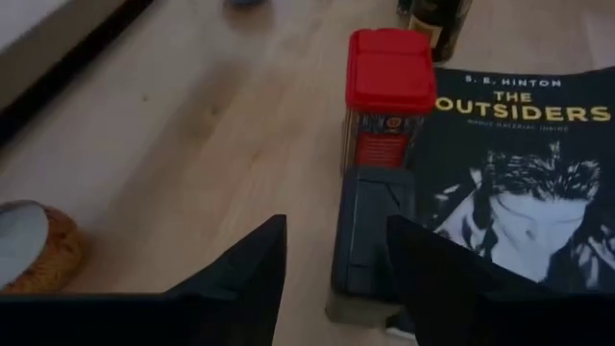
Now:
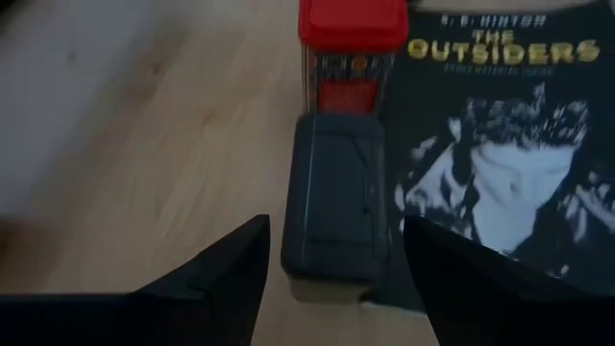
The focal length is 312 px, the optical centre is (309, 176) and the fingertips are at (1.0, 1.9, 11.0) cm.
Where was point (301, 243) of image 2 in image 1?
[346, 267]
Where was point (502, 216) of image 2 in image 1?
[518, 259]
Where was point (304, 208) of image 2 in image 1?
[349, 240]
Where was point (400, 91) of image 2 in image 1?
[427, 141]
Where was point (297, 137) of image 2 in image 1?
[344, 184]
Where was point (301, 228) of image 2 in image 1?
[345, 255]
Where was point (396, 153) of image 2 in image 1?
[422, 197]
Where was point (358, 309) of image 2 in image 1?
[385, 333]
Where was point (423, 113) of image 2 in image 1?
[447, 163]
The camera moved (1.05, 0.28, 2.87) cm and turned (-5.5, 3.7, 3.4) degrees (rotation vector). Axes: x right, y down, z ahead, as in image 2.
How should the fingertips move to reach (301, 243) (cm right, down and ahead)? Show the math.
Match in image 1: (346, 267)
Lens distortion: small
With the camera's turn undone = (346, 267) rotated by (5.5, -3.7, -3.4) degrees = (329, 233)
Parallax in x = 329 − 301 = 28 px
Pixels from centre = 329 − 309 = 20 px
Depth = (focal length × move right − pixels from centre × move ahead) ÷ parallax = (312 × 1.05 − 20 × 2.87) ÷ 28 = (327.6 − 57.4) ÷ 28 = 270.2 ÷ 28 = 9.7 cm
Right of the camera = (x − centre x) × depth ÷ focal length = (301 − 309) × 9.7 ÷ 312 = -0.2 cm
Down from the camera = (y − centre y) × depth ÷ focal length = (243 − 176) × 9.7 ÷ 312 = 2.1 cm
From the fingertips = (right, down, depth) − fingertips = (-0.2, 2.1, 9.7) − (1.0, 1.9, 11.0) = (-1.2, 0.2, -1.3) cm
Between the fingers? yes
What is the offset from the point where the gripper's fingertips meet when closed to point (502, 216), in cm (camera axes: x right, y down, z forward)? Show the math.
Match in image 1: (518, 259)
Lens distortion: small, but the point shifts too little to triangulate reliably
Depth by eye ≈ 16.0 cm
Right of the camera = (x − centre x) × depth ÷ focal length = (502 − 309) × 16.0 ÷ 312 = 9.9 cm
Down from the camera = (y − centre y) × depth ÷ focal length = (216 − 176) × 16.0 ÷ 312 = 2.1 cm
From the fingertips = (right, down, depth) − fingertips = (9.9, 2.1, 16.0) − (1.0, 1.9, 11.0) = (8.9, 0.2, 5.0) cm
Between the fingers? no
